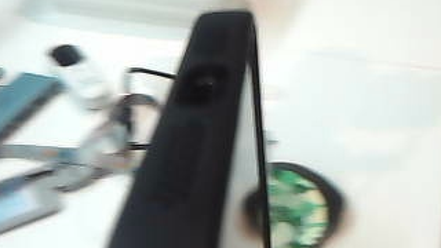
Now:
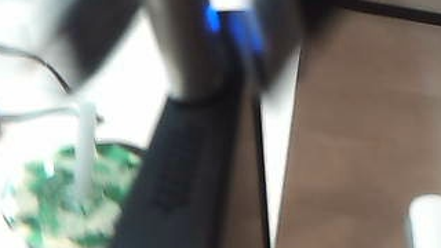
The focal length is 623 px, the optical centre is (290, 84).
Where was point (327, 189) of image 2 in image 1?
out of view
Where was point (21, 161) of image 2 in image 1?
hidden
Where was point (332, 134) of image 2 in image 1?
out of view
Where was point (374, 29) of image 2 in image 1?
out of view
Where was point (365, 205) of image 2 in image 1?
out of view
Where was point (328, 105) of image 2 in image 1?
out of view
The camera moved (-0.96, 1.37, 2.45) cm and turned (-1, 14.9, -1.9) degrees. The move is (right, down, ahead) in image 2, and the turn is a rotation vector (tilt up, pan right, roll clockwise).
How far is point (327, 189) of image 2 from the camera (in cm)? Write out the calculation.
Match in image 1: out of view, so can't triangulate
Depth by eye ≈ 166.4 cm
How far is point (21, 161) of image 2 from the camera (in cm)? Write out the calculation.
Match in image 1: hidden, so can't triangulate
Depth by eye ≈ 53.8 cm
